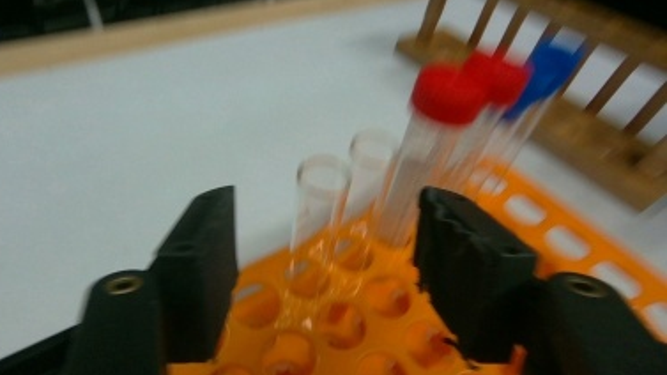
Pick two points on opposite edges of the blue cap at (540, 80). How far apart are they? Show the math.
Real size ≈ 3.2 cm
Opposite edges: (518, 117), (562, 46)
Size in pixels = sqrt((562 - 518)^2 + (117 - 46)^2) = 84 px
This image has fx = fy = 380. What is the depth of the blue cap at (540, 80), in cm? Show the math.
Distance from the camera = focal length * real size / size in pixels = 380 * 3.2 / 84 = 14.5 cm
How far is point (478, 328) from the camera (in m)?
0.07
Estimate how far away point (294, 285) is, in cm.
14.7
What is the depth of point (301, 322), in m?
0.14
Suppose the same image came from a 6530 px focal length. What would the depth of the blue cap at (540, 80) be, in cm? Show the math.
Distance from the camera = focal length * real size / size in pixels = 6530 * 3.2 / 84 = 248.8 cm
